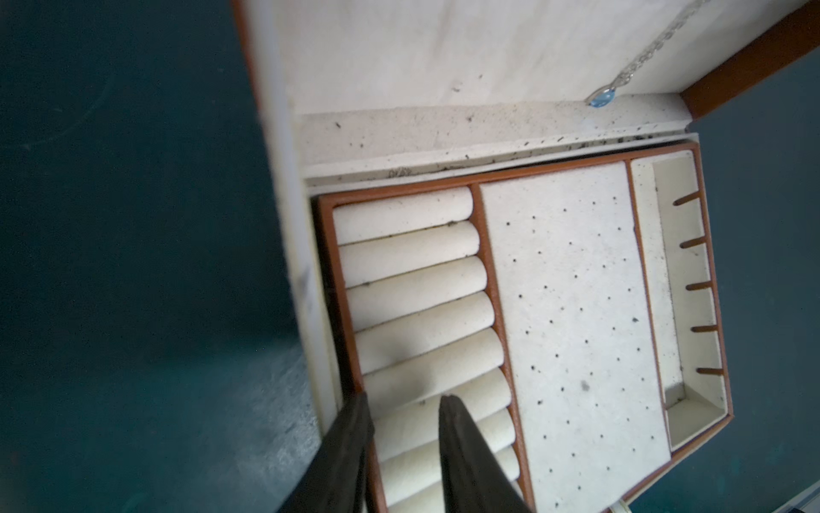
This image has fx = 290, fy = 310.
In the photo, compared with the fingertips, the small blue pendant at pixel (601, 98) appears higher.
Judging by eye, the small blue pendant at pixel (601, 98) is 13cm from the camera.
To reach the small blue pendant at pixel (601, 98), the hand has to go right.
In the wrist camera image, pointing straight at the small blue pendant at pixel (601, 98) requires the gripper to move up.
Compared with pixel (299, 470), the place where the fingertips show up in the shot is higher.
